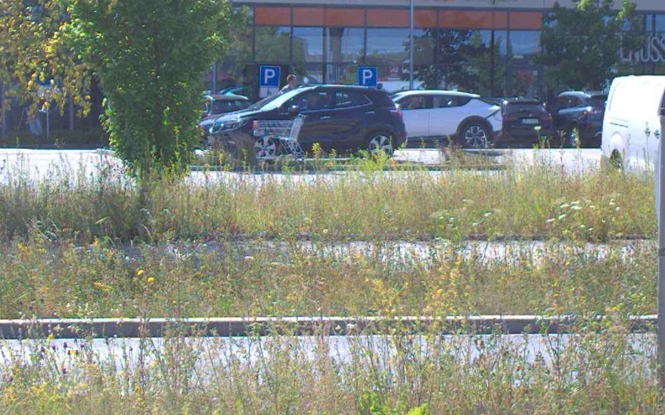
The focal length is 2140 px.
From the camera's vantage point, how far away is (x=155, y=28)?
26432 millimetres

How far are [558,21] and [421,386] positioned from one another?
64873 mm

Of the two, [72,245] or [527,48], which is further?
[527,48]

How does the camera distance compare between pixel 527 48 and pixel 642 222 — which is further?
pixel 527 48

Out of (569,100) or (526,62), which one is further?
(526,62)

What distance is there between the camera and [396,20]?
70.8m

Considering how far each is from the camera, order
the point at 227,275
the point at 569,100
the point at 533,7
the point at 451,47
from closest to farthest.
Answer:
the point at 227,275 < the point at 569,100 < the point at 533,7 < the point at 451,47

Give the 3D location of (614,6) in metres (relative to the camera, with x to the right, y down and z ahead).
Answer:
(8.67, -6.15, 65.86)

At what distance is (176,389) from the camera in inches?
317

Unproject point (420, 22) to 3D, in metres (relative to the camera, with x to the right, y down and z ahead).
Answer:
(2.92, -6.11, 70.97)

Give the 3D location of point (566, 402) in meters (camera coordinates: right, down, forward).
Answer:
(0.90, 0.75, 8.28)

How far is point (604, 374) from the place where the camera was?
349 inches

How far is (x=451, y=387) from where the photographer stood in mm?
8419

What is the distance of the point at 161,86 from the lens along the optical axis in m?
27.0

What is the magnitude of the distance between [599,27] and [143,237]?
52289 millimetres

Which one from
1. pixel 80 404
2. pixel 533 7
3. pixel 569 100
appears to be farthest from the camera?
pixel 533 7

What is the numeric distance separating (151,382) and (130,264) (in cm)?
704

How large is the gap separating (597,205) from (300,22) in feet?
165

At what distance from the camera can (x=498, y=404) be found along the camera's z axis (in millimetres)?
8393

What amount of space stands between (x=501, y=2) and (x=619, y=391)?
210 ft

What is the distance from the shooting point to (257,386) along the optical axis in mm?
7843

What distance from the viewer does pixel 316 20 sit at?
7004 cm

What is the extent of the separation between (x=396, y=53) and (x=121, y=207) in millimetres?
45689
